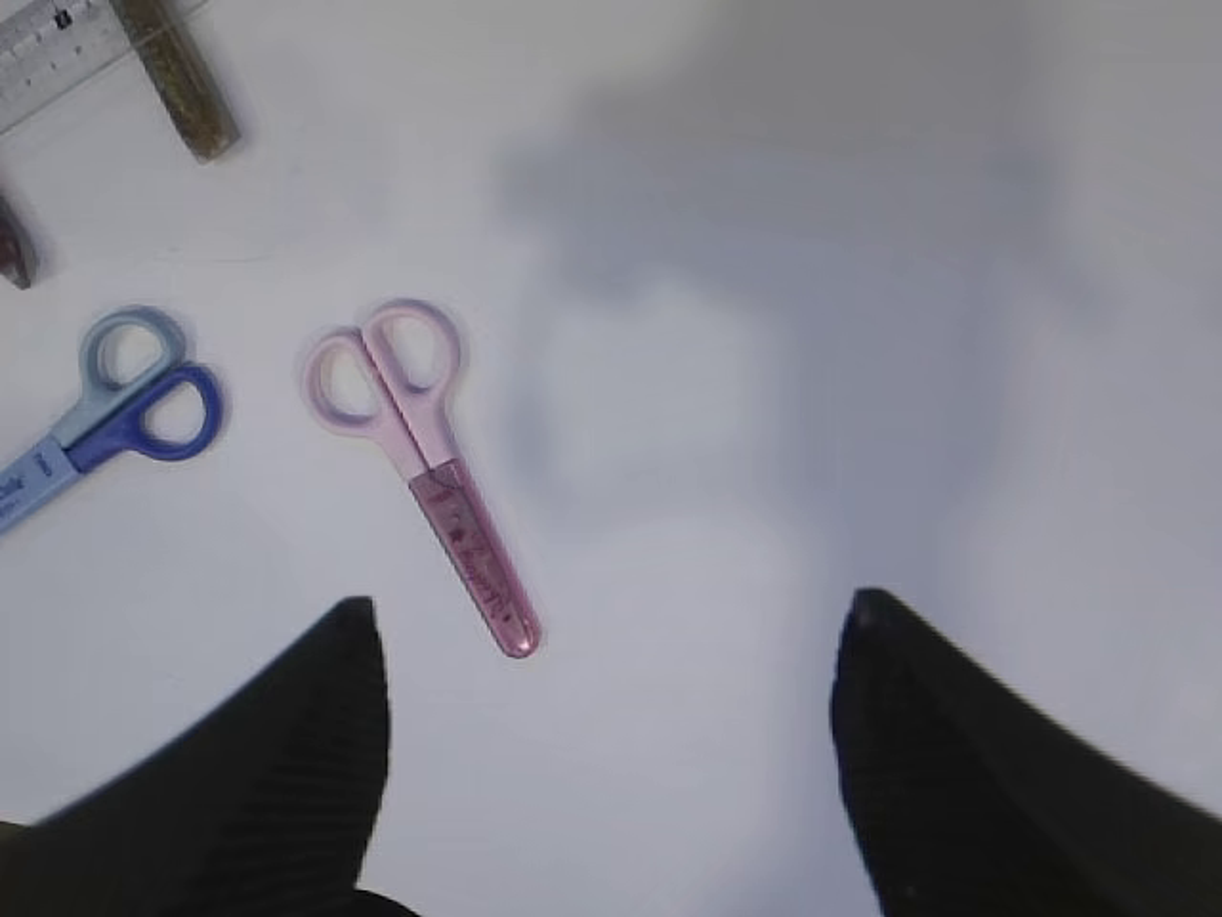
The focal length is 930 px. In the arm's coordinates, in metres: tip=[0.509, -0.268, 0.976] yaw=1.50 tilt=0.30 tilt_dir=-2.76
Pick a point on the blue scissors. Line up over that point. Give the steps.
Blue scissors: at (104, 425)
Where the gripper would land: (671, 411)
Gap right in the picture ≈ -0.189 m
Gap up in the picture ≈ -0.006 m
Picture right, in the arm's axes = (cos(yaw), sin(yaw)) = (cos(1.50), sin(1.50)) = (0.071, 0.997)
Picture up, in the arm's axes = (-sin(yaw), cos(yaw)) = (-0.997, 0.071)
Move = gap right × picture right + gap up × picture up = -0.189 × (0.071, 0.997) + (-0.006) × (-0.997, 0.071) = (-0.007, -0.189) m
New position = tip + move = (0.509, -0.268) + (-0.007, -0.189) = (0.502, -0.457) m
Distance to move = √((-0.007)² + (-0.189)²) = 0.189 m
Lined up before the move (within 0.02 m)? 0.189 ≥ 0.02, so no
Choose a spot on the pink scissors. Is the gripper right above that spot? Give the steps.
Pink scissors: at (409, 425)
Where the gripper would land: (671, 411)
Gap right in the picture ≈ -0.085 m
Gap up in the picture ≈ -0.005 m
Picture right, in the arm's axes = (cos(yaw), sin(yaw)) = (cos(1.50), sin(1.50)) = (0.071, 0.997)
Picture up, in the arm's axes = (-sin(yaw), cos(yaw)) = (-0.997, 0.071)
Move = gap right × picture right + gap up × picture up = -0.085 × (0.071, 0.997) + (-0.005) × (-0.997, 0.071) = (-0.001, -0.085) m
New position = tip + move = (0.509, -0.268) + (-0.001, -0.085) = (0.508, -0.353) m
Distance to move = √((-0.001)² + (-0.085)²) = 0.085 m
Lined up (within 0.02 m)? 0.085 ≥ 0.02, so no
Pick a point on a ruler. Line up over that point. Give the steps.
Ruler: at (58, 42)
Where the gripper would land: (671, 411)
Gap right in the picture ≈ -0.203 m
Gap up in the picture ≈ 0.119 m
Picture right, in the arm's axes = (cos(yaw), sin(yaw)) = (cos(1.50), sin(1.50)) = (0.071, 0.997)
Picture up, in the arm's axes = (-sin(yaw), cos(yaw)) = (-0.997, 0.071)
Move = gap right × picture right + gap up × picture up = -0.203 × (0.071, 0.997) + 0.119 × (-0.997, 0.071) = (-0.133, -0.194) m
New position = tip + move = (0.509, -0.268) + (-0.133, -0.194) = (0.376, -0.462) m
Distance to move = √((-0.133)² + (-0.194)²) = 0.235 m
Lined up before the move (within 0.02 m)? 0.235 ≥ 0.02, so no
